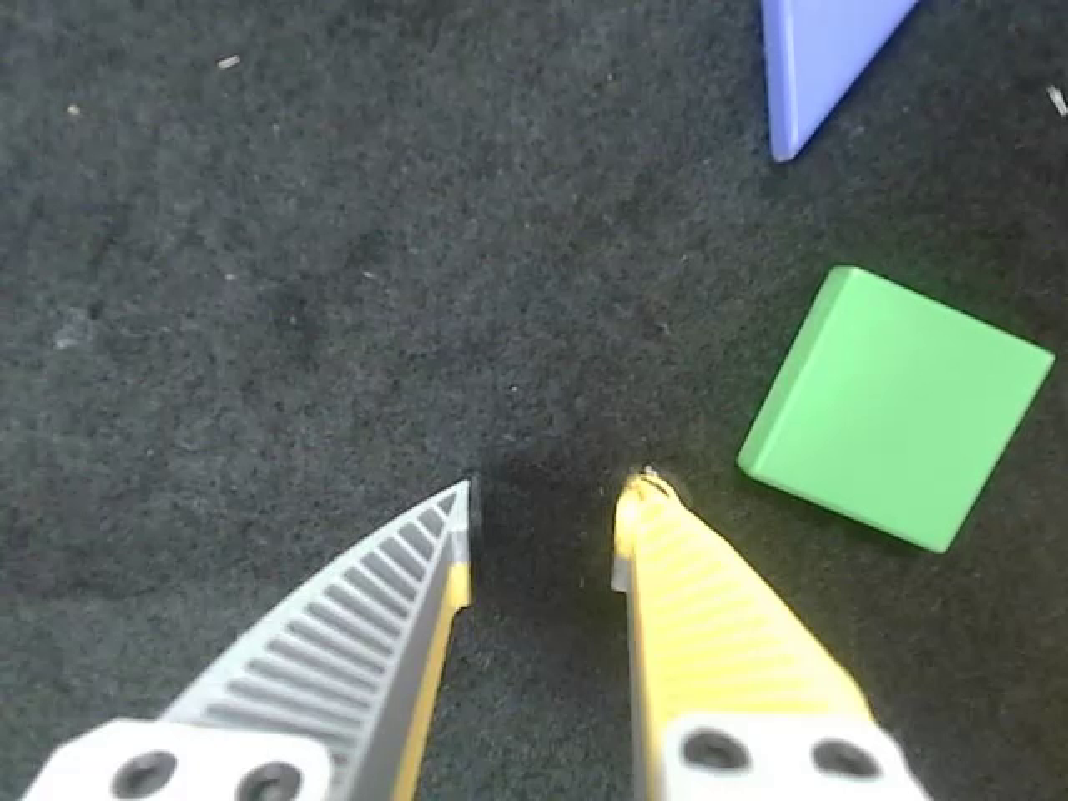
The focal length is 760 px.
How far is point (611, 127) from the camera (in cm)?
12.7
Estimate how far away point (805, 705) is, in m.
0.08
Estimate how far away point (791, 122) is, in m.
0.12
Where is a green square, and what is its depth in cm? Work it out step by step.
Pixel: (893, 409)
Opposite edges: (784, 362), (999, 459)
Apparent size = √((999 − 784)² + (459 − 362)²) = 236 px
True size ≈ 3.9 cm
Distance = focal length × true size / apparent size = 760 × 3.9 / 236 = 12.6 cm
